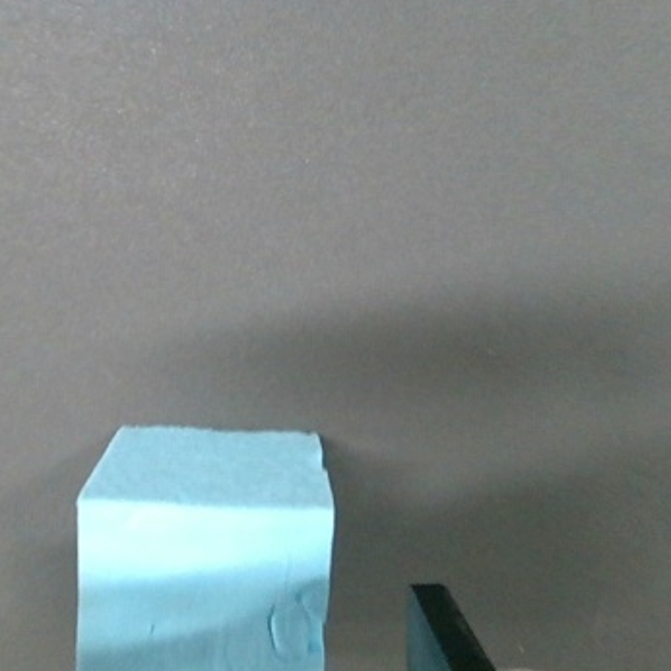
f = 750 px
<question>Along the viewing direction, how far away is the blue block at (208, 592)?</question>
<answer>I'd say 16.1cm.</answer>
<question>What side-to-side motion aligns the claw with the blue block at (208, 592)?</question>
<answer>Close to 0.4cm right.</answer>
